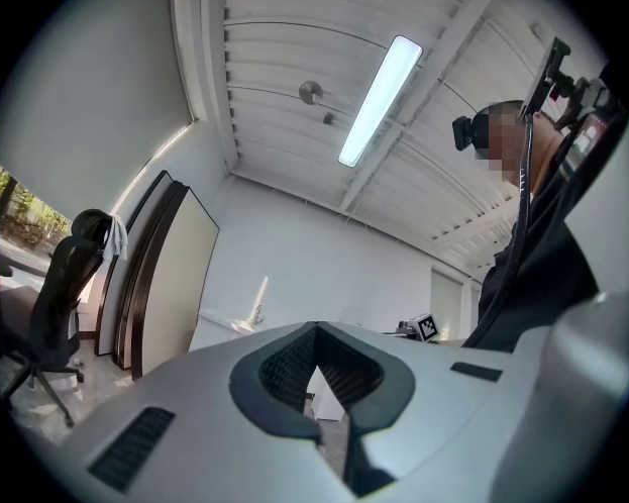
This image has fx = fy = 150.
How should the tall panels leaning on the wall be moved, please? One at a time, with firm support.
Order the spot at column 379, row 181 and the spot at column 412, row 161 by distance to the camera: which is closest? the spot at column 412, row 161
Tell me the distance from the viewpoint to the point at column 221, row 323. ~1.29 m
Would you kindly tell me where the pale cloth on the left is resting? The pale cloth is draped over the back of the black office chair.
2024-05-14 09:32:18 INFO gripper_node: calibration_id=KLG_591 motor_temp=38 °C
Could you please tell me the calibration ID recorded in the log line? The calibration ID recorded in the log line is KLG_591.
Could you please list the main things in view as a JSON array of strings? ["office chair", "cloth", "leaning panels", "ceiling light", "person", "gripper", "window blind", "black-and-white patterned cube"]
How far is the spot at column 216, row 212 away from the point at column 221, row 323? ~1.67 m
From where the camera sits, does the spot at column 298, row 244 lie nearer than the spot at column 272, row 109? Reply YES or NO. NO
